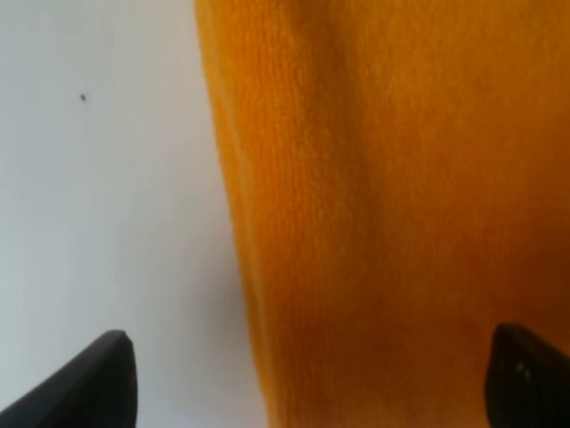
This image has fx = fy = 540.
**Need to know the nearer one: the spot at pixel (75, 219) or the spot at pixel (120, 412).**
spot at pixel (120, 412)

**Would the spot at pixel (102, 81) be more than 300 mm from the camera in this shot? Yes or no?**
no

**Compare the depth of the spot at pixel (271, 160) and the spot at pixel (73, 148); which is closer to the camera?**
spot at pixel (271, 160)

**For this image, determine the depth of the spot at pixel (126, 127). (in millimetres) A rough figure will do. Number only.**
157

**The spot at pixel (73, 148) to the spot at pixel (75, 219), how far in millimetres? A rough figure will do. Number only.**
20

